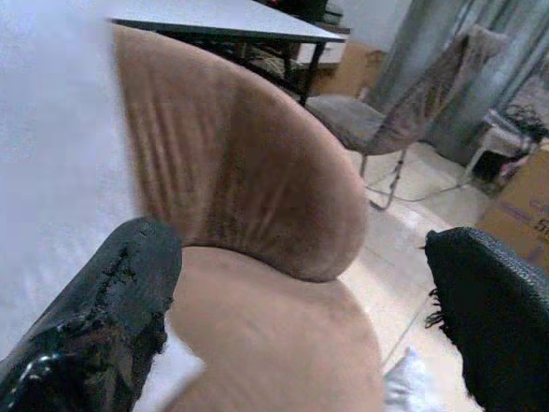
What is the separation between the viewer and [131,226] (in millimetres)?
86

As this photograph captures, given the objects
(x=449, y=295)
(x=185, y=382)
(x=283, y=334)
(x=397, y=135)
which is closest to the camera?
(x=449, y=295)

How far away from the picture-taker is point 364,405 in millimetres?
579

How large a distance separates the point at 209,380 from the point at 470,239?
1.654 feet

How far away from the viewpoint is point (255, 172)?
0.722m

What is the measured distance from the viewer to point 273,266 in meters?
0.790

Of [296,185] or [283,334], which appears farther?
[296,185]

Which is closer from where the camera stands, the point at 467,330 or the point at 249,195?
the point at 467,330

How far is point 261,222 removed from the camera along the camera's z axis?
749 mm

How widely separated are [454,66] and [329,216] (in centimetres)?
81.8

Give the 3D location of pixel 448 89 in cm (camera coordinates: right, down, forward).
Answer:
(58.4, -39.2, 128.7)

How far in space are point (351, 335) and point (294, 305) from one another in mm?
112

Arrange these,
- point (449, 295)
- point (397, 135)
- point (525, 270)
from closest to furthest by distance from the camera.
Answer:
point (525, 270) < point (449, 295) < point (397, 135)

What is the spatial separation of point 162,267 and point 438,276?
0.219 ft

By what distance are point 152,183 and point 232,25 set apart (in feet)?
1.762

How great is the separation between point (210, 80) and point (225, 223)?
0.891 ft

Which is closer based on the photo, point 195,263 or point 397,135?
point 195,263

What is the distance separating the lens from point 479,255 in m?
0.080

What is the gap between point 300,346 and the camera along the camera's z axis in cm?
60.9

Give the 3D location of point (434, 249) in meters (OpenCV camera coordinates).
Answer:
(0.039, 0.011, 0.094)

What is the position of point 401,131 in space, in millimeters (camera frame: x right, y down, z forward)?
(460, -272, 1400)

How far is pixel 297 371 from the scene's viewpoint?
56.8cm

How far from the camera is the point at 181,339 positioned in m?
0.560
